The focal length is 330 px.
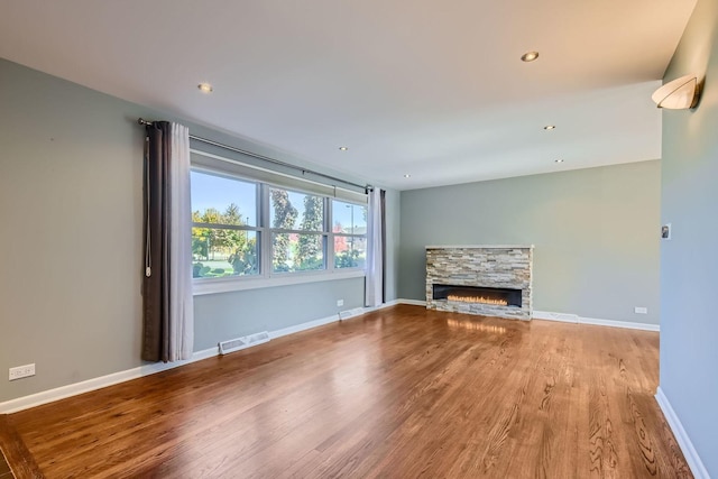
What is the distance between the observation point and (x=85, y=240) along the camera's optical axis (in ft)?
9.14

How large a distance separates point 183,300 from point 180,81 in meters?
2.03

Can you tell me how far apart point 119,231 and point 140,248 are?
233 millimetres

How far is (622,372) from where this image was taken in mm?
3244

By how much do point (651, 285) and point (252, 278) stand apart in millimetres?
5886

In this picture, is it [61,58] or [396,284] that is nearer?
[61,58]

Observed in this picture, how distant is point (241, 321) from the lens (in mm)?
4090

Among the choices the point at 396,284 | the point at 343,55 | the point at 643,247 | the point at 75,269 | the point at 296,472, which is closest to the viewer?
the point at 296,472

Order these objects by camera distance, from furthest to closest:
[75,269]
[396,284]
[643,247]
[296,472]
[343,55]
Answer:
[396,284]
[643,247]
[75,269]
[343,55]
[296,472]

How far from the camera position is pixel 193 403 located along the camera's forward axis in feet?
8.55

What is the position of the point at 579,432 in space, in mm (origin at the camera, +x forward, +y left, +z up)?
(2197, -1486, -1300)

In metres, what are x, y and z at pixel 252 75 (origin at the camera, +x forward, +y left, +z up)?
(2.54, 0.83, 1.28)

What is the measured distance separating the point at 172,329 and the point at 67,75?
7.57 feet

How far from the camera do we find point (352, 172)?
5.77m

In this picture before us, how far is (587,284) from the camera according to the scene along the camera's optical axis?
17.8 ft

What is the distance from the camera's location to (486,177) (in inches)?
241

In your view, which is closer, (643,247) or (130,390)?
(130,390)

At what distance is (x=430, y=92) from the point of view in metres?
2.79

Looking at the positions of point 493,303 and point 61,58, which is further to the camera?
point 493,303

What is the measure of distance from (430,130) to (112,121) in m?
3.12

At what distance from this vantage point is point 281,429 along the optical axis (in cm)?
222

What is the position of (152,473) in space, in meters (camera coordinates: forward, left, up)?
(1.78, 1.13, -1.28)

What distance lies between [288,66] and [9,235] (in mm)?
2414
